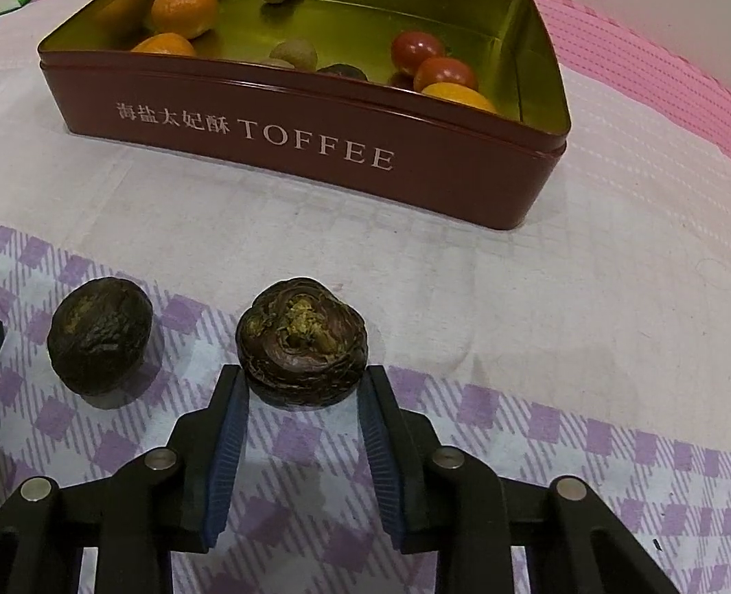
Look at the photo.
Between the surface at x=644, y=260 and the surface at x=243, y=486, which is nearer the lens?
the surface at x=243, y=486
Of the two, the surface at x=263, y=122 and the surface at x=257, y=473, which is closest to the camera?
the surface at x=257, y=473
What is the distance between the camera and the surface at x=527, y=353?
~14.5 centimeters
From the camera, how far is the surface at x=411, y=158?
~14.7 centimeters
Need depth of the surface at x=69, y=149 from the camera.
~16.2 centimeters
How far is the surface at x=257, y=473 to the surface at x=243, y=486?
~0.6 centimeters
